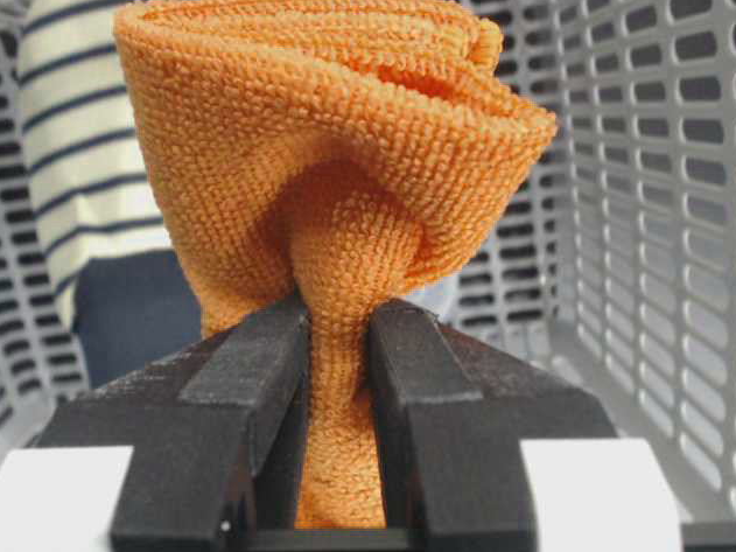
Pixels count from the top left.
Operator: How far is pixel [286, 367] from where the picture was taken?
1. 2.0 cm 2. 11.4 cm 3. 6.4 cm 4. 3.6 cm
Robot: 2
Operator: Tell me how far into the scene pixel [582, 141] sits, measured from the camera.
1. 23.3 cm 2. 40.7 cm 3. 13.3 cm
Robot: 2
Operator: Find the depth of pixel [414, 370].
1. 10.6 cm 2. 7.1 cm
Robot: 1
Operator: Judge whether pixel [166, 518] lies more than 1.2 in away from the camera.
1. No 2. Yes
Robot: 2
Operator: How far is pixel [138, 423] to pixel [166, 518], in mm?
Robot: 16 mm
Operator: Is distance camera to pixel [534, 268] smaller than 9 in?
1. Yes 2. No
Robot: 2
